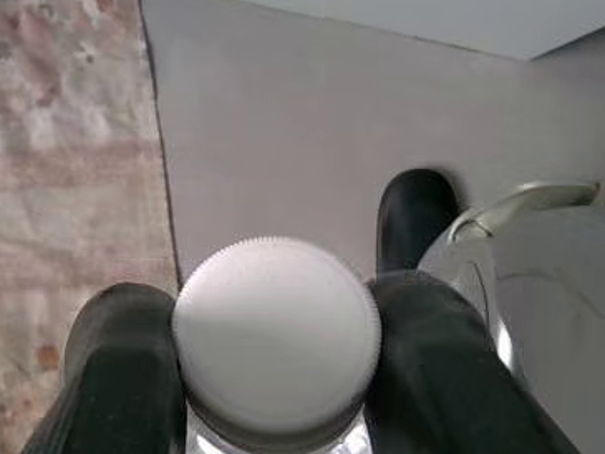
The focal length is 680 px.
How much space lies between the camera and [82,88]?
0.629 m

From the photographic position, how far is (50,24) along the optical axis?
2.049 feet

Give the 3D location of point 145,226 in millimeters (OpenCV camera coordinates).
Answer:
(-152, -1, 639)

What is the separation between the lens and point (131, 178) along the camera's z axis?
25.02 inches

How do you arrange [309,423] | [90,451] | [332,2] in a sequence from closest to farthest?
[90,451]
[309,423]
[332,2]

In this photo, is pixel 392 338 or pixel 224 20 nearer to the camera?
pixel 392 338

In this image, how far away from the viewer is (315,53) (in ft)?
2.055

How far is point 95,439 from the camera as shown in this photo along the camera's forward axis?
58 millimetres

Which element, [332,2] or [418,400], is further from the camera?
[332,2]

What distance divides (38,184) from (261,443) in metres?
0.612

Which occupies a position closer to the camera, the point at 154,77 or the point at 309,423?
the point at 309,423

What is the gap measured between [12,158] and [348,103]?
0.325 metres

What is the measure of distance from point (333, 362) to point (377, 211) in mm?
561

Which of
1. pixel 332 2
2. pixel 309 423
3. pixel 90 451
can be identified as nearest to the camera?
pixel 90 451

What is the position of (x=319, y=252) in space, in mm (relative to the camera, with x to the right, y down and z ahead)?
(2, 3, 89)

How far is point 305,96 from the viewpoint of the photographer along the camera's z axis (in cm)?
63.0

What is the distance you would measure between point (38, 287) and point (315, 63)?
341 millimetres

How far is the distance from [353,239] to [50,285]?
0.982 ft

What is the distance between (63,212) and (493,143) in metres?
0.406

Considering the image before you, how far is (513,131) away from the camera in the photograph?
634 mm

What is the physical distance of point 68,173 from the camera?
63.5cm

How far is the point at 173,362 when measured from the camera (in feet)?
0.248

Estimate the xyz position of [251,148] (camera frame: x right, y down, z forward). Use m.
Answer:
(-0.049, -0.073, 0.633)
